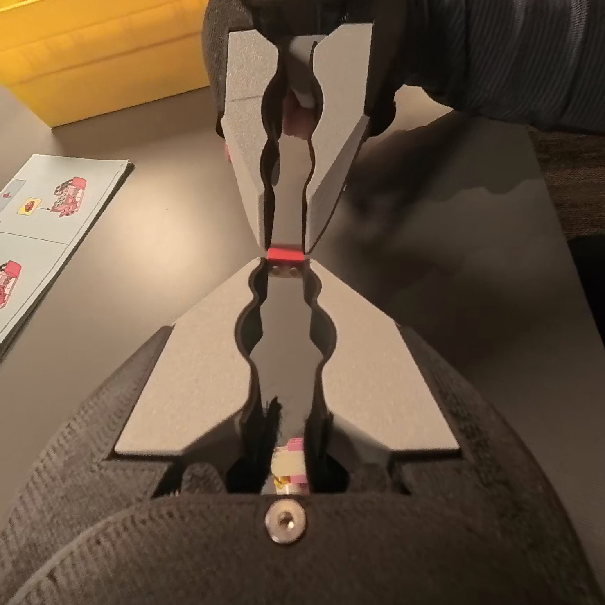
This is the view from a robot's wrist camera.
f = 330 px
I want to know how far point column 577, row 309 is from the camera. (Unit: millimeters) Just the number.
Answer:
185
Of point column 231, row 251 and point column 134, row 360, which is a longer way from the camera?
Answer:
point column 231, row 251
Determine whether point column 561, row 190 or point column 603, row 555 is closer to the camera.
Answer:
point column 603, row 555
Tell me how far into the scene point column 207, row 404 sits, measured from the camera. (Unit: millimeters) Just the number.
Answer:
72
Point column 274, row 269 — depth in millimeters? Just the number.
Answer:
146
what's the real distance point column 561, row 190 to point column 134, row 360
(Unit: millimeters) Just the number.
Answer:
1319
